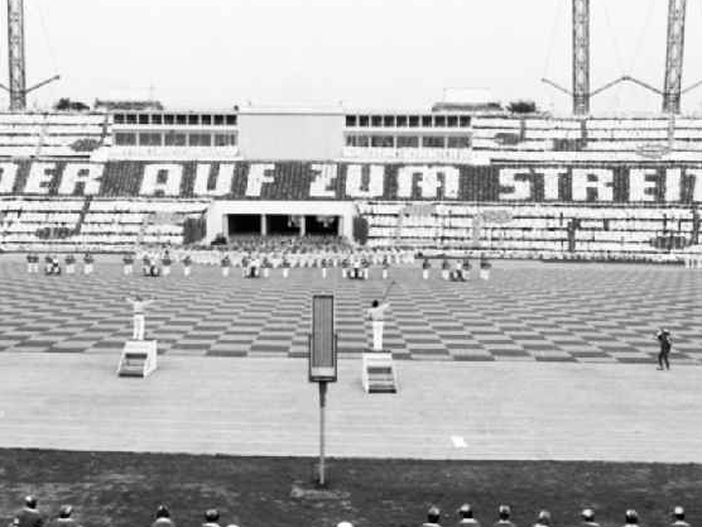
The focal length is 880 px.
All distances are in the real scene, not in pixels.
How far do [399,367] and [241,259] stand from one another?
128 feet

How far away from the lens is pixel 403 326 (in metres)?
32.0

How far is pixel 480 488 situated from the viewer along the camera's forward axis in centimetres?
1390

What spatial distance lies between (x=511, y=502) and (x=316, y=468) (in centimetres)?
330

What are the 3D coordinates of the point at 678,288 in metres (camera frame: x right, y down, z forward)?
(17.36, 1.36, 47.84)

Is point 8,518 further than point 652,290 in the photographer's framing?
No

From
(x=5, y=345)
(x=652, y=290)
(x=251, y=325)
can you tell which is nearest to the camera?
(x=5, y=345)

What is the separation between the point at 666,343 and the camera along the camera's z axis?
78.6 feet

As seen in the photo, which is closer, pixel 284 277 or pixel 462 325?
pixel 462 325

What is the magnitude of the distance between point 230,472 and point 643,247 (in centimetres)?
6954

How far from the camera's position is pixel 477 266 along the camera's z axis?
64499 mm

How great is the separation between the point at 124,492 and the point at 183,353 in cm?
1262

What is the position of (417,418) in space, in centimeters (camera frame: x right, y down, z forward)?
(138, 326, 1851)

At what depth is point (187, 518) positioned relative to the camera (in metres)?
12.2

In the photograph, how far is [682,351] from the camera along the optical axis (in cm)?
2753

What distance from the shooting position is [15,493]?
43.2ft

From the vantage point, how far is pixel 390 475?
14.5 m

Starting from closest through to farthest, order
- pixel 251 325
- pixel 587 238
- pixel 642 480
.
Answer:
pixel 642 480, pixel 251 325, pixel 587 238

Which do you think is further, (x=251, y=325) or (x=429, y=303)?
(x=429, y=303)

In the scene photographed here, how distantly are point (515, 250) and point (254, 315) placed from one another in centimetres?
4625

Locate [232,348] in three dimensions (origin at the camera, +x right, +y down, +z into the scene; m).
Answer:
(-3.59, 2.58, 26.64)

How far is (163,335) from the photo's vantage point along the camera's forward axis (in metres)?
28.9

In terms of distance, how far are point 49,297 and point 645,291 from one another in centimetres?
2961
